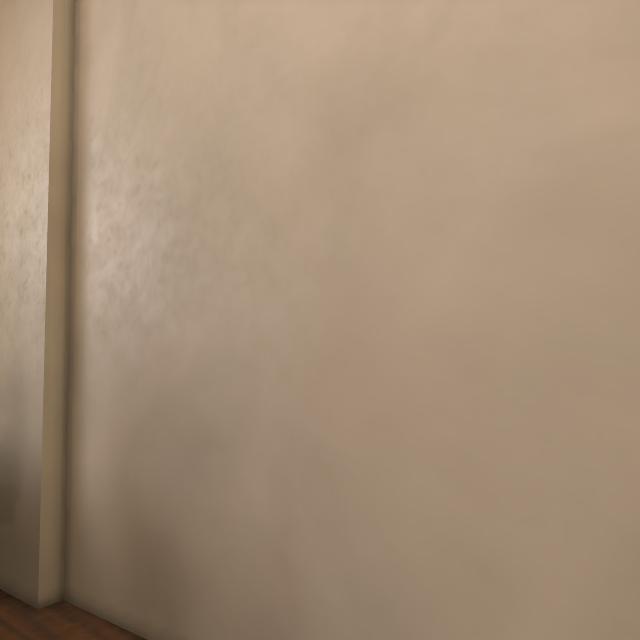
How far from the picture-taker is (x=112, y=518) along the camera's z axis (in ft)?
3.755

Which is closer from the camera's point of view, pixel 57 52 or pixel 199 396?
pixel 199 396

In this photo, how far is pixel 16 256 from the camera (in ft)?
4.716

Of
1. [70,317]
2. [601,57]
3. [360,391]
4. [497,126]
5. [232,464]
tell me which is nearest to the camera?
[601,57]

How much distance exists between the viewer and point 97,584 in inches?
45.80

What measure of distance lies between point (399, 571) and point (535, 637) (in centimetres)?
17.8

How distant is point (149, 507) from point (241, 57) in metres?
0.917

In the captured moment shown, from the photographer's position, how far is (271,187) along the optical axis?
2.965ft

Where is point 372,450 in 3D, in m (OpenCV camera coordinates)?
(0.075, 0.187, 0.735)

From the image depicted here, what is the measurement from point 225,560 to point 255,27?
97.8cm

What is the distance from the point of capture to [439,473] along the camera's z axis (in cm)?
66.9

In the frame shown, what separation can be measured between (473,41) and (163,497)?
0.962m

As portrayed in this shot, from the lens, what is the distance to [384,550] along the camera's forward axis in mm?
711

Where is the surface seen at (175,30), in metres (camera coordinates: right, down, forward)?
(-0.318, -0.638, 1.129)

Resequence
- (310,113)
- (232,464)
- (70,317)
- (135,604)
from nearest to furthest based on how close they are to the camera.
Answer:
1. (310,113)
2. (232,464)
3. (135,604)
4. (70,317)

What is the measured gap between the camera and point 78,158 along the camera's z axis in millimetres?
1375

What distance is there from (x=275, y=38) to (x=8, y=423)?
1193 mm

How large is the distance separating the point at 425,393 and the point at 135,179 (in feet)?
2.847

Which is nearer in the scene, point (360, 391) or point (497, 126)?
point (497, 126)

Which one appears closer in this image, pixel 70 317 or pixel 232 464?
pixel 232 464

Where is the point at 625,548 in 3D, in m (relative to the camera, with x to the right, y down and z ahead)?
(0.319, 0.238, 0.534)

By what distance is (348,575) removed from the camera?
74.5 cm

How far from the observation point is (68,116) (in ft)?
4.606
